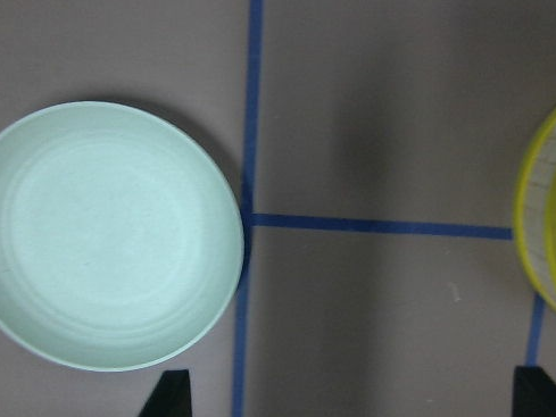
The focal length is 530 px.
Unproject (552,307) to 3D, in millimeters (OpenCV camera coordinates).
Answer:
(228, 83, 428)

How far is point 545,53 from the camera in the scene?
387mm

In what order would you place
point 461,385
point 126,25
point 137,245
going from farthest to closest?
point 461,385, point 137,245, point 126,25

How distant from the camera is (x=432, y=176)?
1.335ft

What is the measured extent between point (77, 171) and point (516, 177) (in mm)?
339

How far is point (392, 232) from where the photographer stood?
417mm

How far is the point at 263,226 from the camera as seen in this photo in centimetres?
41.6

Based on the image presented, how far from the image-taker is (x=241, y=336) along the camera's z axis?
1.430 feet

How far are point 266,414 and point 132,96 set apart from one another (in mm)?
281

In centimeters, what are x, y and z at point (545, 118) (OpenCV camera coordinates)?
(20.8, -7.0, 39.6)

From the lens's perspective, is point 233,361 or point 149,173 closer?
point 149,173

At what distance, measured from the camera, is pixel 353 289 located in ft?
1.400

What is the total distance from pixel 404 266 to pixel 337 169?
9.7 cm

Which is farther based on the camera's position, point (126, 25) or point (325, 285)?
point (325, 285)

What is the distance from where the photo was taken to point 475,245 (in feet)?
1.372

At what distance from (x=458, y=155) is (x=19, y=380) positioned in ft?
1.303

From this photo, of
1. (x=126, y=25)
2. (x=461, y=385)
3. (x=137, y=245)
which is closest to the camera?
(x=126, y=25)

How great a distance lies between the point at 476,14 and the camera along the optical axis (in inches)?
15.03

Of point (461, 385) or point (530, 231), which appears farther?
point (461, 385)

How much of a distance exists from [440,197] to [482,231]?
0.149ft

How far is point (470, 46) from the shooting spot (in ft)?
1.268

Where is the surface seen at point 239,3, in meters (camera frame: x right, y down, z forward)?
(-0.028, -0.150, 0.383)

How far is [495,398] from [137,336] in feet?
0.996
